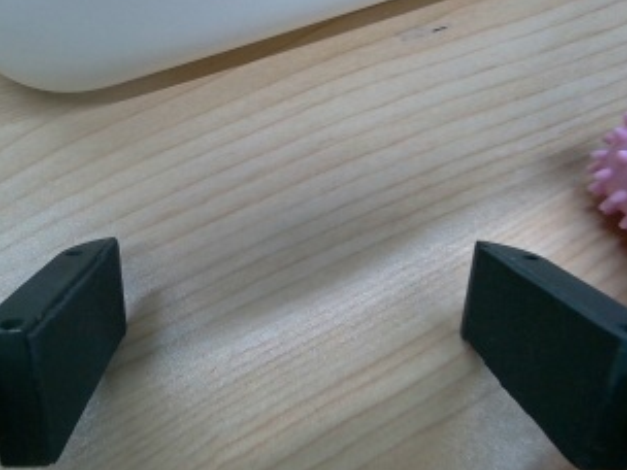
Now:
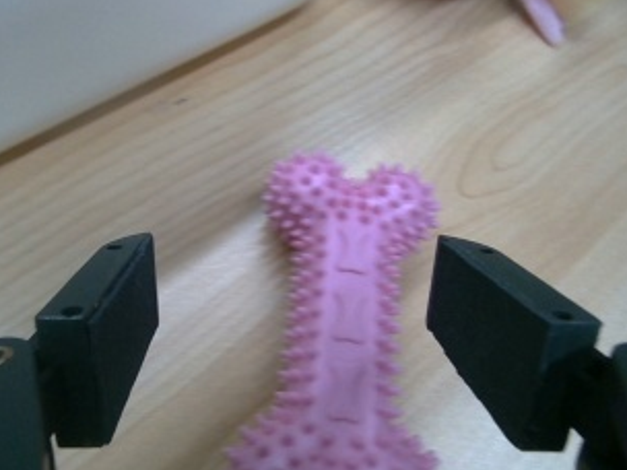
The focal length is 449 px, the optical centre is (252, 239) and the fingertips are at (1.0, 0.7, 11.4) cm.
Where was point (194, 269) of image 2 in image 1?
[472, 239]
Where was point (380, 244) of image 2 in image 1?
out of view
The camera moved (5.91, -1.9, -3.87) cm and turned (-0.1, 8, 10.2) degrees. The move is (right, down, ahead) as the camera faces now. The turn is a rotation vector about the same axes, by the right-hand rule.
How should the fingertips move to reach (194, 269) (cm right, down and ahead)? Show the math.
Same point in image 1: (472, 239)
Lens distortion: small
Corrected for the turn = (472, 239) rotated by (0.1, -8, -10.2) degrees = (396, 207)
Parallax in x = 396 - 194 = 202 px
Pixels from centre = 396 - 252 = 144 px
Depth = (focal length * move right - pixels from centre * move ahead) / parallax = (449 * 5.91 - 144 * (-3.87)) / 202 = (2653.59 - (-557.28)) / 202 = 3210.87 / 202 = 15.9 cm
Right of the camera = (x - centre x) * depth / focal length = (194 - 252) * 15.9 / 449 = -2.1 cm
Down from the camera = (y - centre y) * depth / focal length = (269 - 239) * 15.9 / 449 = 1.1 cm
From the fingertips = (right, down, depth) - fingertips = (-2.1, 1.1, 15.9) - (1.0, 0.7, 11.4) = (-3.1, 0.4, 4.5) cm
If I closed now, would that point be between the fingertips? no
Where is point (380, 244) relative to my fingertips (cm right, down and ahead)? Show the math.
Same point in image 1: out of view, so can't triangulate
Depth: about 13.7 cm
Right of the camera = (x - centre x) * depth / focal length = (380 - 252) * 13.7 / 449 = 3.9 cm
Down from the camera = (y - centre y) * depth / focal length = (244 - 239) * 13.7 / 449 = 0.2 cm
From the fingertips = (right, down, depth) - fingertips = (3.9, 0.2, 13.7) - (1.0, 0.7, 11.4) = (2.9, -0.5, 2.3) cm
If I closed now, would that point be between the fingertips? no
